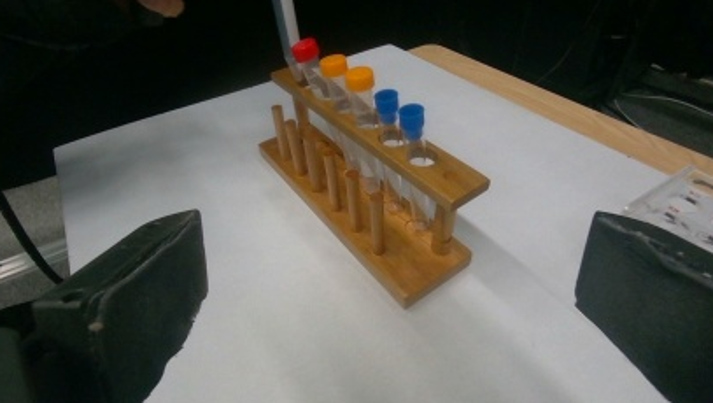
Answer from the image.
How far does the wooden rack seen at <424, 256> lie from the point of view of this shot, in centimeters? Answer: 28.9
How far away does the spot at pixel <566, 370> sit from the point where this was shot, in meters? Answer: 0.236
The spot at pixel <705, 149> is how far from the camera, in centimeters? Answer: 139.6
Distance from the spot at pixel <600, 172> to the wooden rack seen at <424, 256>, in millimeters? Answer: 218
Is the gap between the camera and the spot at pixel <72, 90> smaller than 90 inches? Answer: Yep
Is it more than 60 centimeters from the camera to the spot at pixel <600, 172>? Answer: Nope
